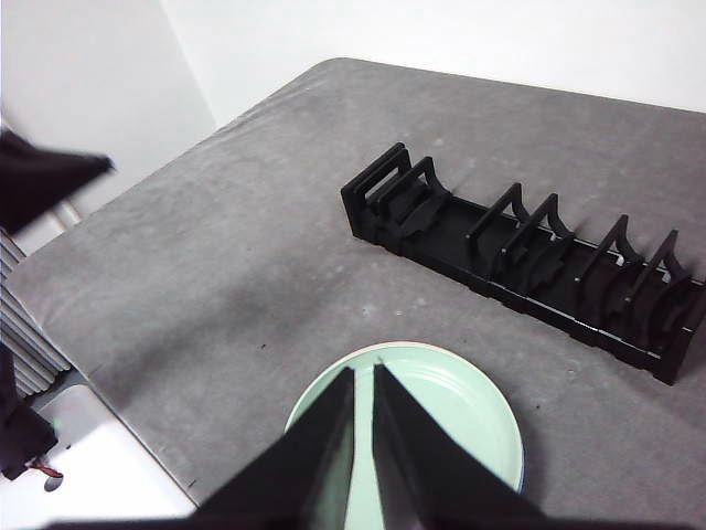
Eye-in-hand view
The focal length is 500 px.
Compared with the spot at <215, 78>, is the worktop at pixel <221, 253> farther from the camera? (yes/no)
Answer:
No.
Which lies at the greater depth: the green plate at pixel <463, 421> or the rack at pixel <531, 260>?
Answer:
rack
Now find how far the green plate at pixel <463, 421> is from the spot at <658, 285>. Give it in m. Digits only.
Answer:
0.233
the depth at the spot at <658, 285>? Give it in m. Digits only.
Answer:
0.487
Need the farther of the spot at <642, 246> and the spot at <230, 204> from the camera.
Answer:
spot at <230, 204>
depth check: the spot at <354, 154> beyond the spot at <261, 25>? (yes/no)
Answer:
No.
